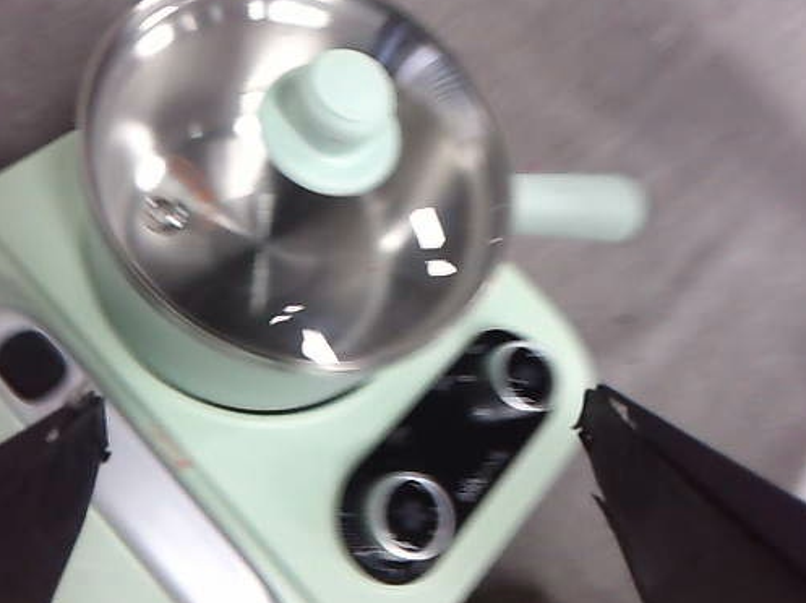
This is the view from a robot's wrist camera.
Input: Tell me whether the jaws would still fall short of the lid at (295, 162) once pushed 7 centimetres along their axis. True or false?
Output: true
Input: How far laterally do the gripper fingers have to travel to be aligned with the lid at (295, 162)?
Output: left by 1.7 centimetres
